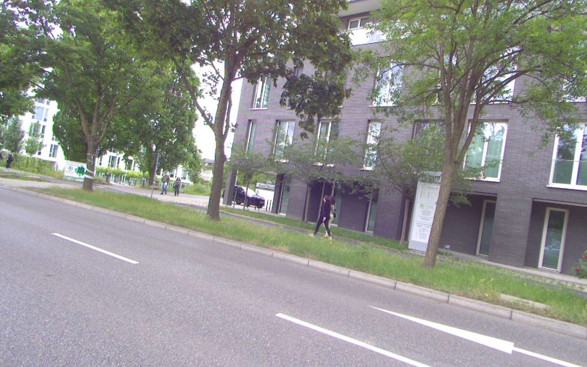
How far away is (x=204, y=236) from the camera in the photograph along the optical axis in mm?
9791

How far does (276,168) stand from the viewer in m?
17.7

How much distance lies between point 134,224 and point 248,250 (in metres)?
4.25

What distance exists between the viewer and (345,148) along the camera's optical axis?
16.3 metres

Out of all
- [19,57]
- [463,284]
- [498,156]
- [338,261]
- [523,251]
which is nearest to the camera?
[463,284]

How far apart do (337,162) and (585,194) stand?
1036 cm

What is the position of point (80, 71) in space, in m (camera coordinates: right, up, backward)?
(-9.48, 4.80, -16.96)

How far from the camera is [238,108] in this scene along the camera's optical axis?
2708 cm

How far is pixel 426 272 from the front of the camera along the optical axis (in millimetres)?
7501

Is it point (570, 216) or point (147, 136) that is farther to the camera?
point (147, 136)

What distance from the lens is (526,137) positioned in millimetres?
14924

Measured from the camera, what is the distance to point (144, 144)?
3818 cm

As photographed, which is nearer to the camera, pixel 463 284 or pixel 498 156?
pixel 463 284

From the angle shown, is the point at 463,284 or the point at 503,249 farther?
the point at 503,249

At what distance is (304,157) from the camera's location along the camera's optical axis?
55.3ft

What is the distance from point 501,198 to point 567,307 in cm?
1017

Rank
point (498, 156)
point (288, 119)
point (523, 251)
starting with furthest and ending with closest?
1. point (288, 119)
2. point (498, 156)
3. point (523, 251)

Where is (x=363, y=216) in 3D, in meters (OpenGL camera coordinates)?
(4.16, -1.90, -20.99)

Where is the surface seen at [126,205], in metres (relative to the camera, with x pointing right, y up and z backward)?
(-6.55, -0.83, -14.62)

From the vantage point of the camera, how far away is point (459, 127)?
840 cm

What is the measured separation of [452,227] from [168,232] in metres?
13.7

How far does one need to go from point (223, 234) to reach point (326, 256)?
10.3 ft

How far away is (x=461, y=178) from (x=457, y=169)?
466 centimetres
